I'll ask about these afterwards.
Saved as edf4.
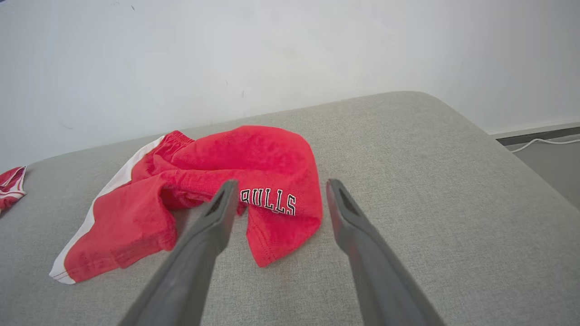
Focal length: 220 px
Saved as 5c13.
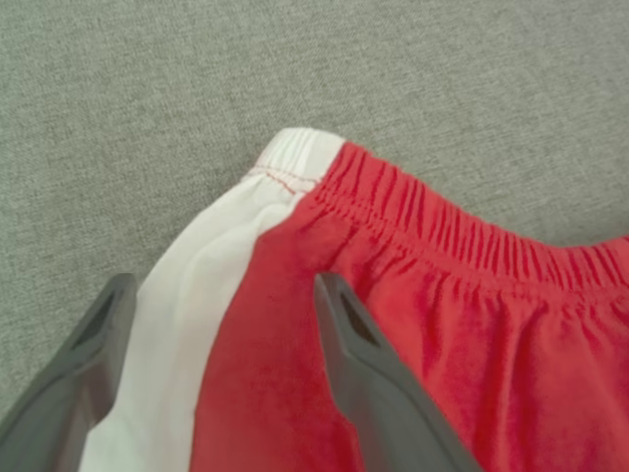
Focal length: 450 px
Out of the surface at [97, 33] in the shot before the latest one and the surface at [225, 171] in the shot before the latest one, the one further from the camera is the surface at [97, 33] in the shot before the latest one.
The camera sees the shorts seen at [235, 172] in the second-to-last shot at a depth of 251 millimetres.
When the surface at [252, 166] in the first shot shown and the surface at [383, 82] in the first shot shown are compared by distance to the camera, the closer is the surface at [252, 166] in the first shot shown.
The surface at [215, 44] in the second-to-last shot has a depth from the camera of 527 millimetres.
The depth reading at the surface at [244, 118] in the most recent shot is 143 millimetres.
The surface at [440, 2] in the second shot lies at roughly 173 millimetres from the camera.
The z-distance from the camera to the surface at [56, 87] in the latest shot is 128 millimetres.
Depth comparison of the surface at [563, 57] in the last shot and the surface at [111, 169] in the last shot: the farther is the surface at [563, 57] in the last shot.
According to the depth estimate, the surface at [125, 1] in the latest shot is 139 millimetres from the camera.
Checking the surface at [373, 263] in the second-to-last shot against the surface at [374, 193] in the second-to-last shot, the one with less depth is the surface at [373, 263] in the second-to-last shot.
